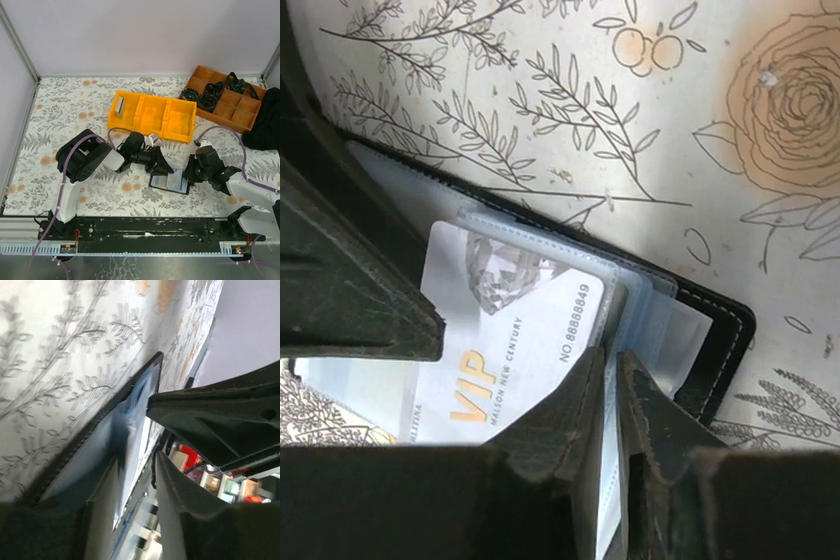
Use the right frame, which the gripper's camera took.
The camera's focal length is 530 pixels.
For alignment with the glossy silver card @ column 513, row 339, what lateral step should the arm take? [mm]
Left: 30 mm
The glossy silver card @ column 513, row 339 — depth? [mm]
Approx. 159 mm
